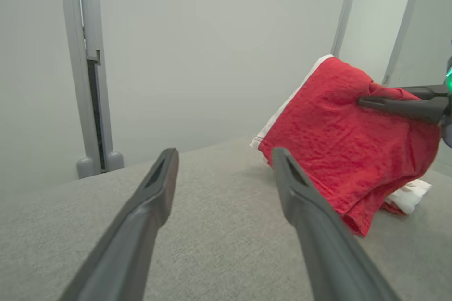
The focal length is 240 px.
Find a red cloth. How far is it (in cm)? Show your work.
Location: (363, 150)
Edge pixels: (296, 93), (407, 182)
Size in pixels = √((407 - 296)² + (182 - 93)²) = 142 px
Actual size ≈ 16.7 cm
Distance = focal length × actual size / size in pixels = 240 × 16.7 / 142 = 28.2 cm
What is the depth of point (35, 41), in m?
0.45
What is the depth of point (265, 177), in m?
0.35
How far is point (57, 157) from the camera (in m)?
0.56
